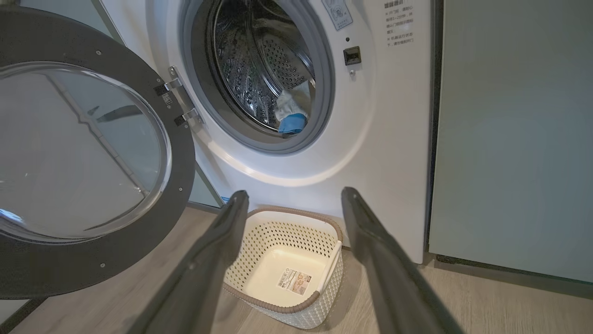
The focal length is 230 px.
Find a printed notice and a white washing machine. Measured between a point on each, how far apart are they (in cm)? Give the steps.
Printed notice: pixel (295, 279), depth ~ 56.9 cm
White washing machine: pixel (270, 138), depth ~ 52.2 cm
Offset in the image plane ~ 35.6 cm
Depth offset = 56.9 - 52.2 = 4.7 cm
Straight-line distance = sqrt(offset in the image plane**2 + depth offset**2) = sqrt(35.6**2 + 4.7**2) = 35.9 cm
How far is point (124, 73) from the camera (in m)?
0.410
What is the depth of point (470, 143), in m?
0.287
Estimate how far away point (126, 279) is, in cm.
76.1
